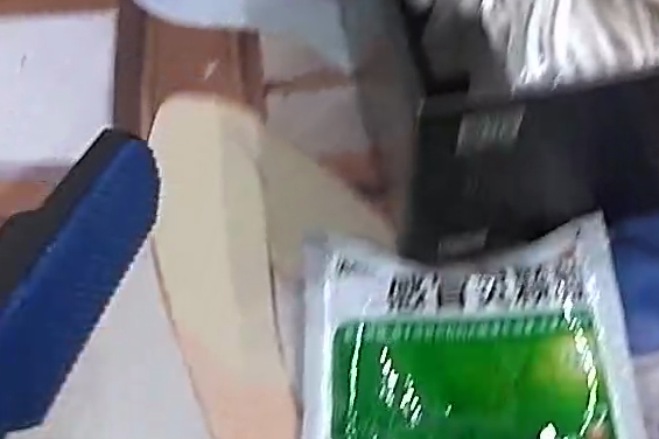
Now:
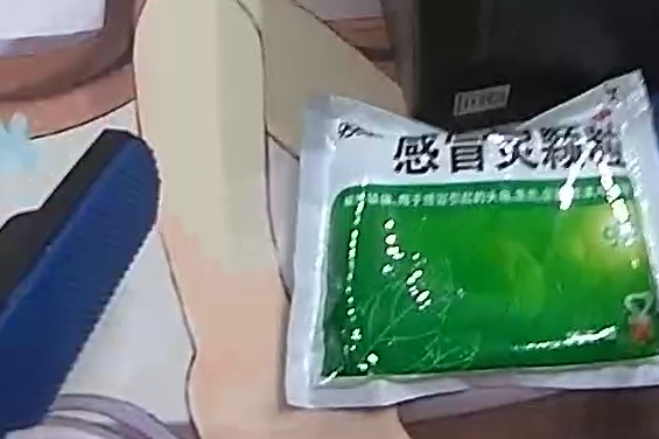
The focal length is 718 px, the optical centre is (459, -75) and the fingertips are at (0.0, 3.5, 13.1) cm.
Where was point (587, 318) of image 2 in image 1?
[553, 428]
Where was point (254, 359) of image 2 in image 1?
out of view
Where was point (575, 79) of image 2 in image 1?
[545, 220]
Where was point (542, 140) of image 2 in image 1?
[516, 279]
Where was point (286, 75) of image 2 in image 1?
[286, 211]
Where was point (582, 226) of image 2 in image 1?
[548, 353]
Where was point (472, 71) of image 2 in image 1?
[456, 219]
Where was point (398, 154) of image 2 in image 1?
[390, 292]
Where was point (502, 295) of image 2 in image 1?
[481, 412]
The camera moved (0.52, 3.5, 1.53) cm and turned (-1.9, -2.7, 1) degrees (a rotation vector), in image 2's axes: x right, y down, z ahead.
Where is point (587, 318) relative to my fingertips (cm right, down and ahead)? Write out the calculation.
In image 1: (553, 428)
Lens distortion: too large to triangulate
Estimated depth ≈ 12.1 cm
Right of the camera ≈ 2.4 cm
Down from the camera ≈ 7.5 cm
From the fingertips = (right, down, depth) - fingertips = (2.4, 7.5, 12.1) - (0.0, 3.5, 13.1) = (2.4, 4.0, -1.0) cm
Would closing now pinch that exact spot? no
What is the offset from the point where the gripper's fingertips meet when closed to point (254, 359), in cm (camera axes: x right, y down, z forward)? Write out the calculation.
In image 1: out of view, so can't triangulate
Estimated depth ≈ 11.7 cm
Right of the camera ≈ -4.0 cm
Down from the camera ≈ 8.4 cm
From the fingertips = (right, down, depth) - fingertips = (-4.0, 8.4, 11.7) - (0.0, 3.5, 13.1) = (-4.0, 4.9, -1.4) cm
Would closing now pinch that exact spot? no
